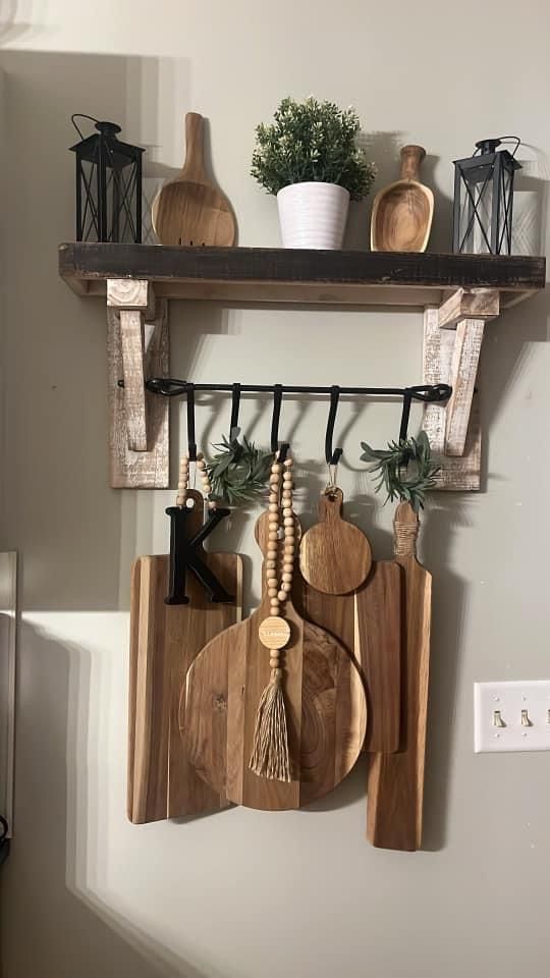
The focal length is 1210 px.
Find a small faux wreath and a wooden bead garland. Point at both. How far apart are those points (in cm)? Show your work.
Small faux wreath: at (403, 470), depth ≈ 191.9 cm
Wooden bead garland: at (277, 629), depth ≈ 185.0 cm
Difference in the image plane ≈ 31.7 cm
Depth difference = 191.9 − 185.0 = 6.9 cm
Distance = √(difference in the image plane² + depth difference²) = √(31.7² + 6.9²) = 32.4 cm
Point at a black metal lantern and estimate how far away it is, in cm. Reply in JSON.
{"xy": [107, 185], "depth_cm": 185.3}
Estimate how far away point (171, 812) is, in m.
1.875
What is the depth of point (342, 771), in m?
1.875
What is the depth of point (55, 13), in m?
1.880
